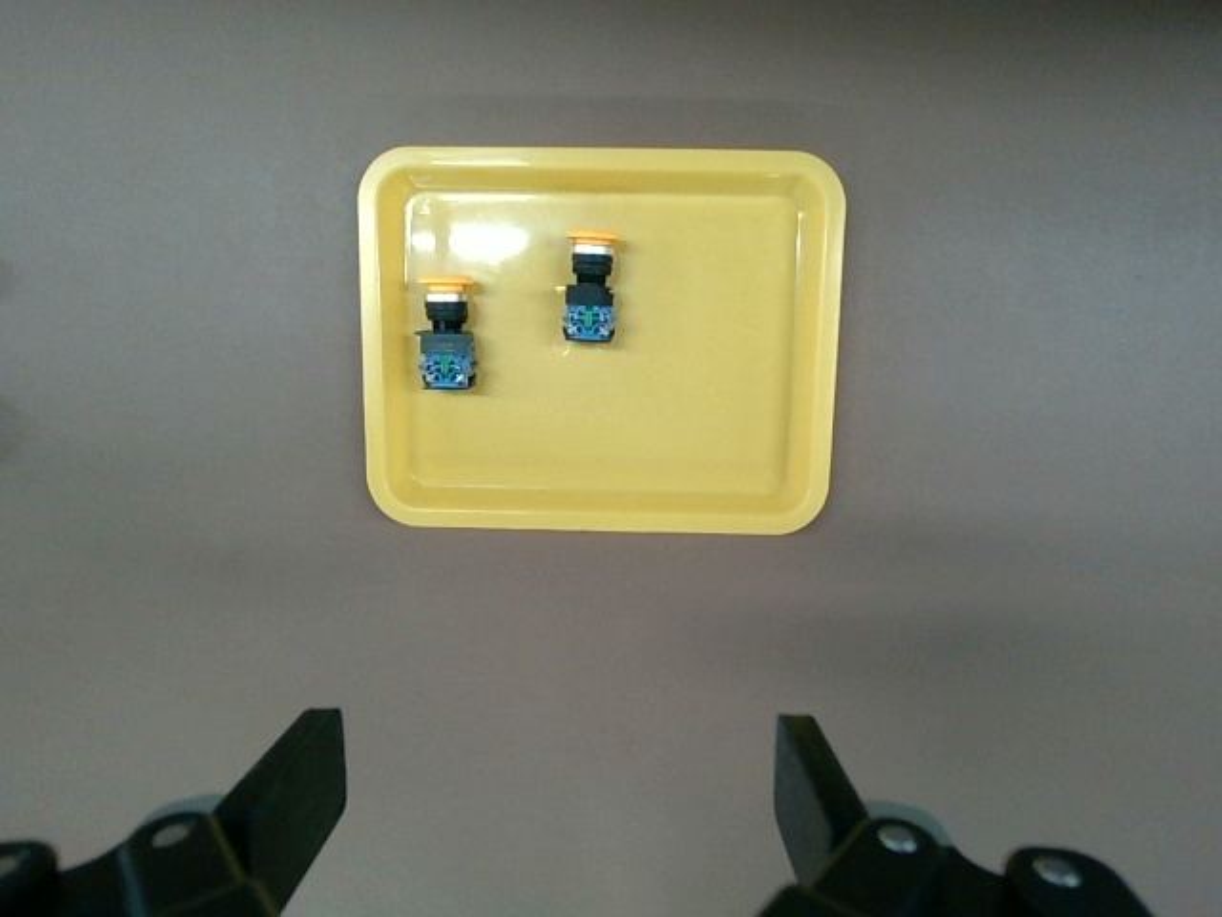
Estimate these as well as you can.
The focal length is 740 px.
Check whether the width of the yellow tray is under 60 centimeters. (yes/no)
Yes.
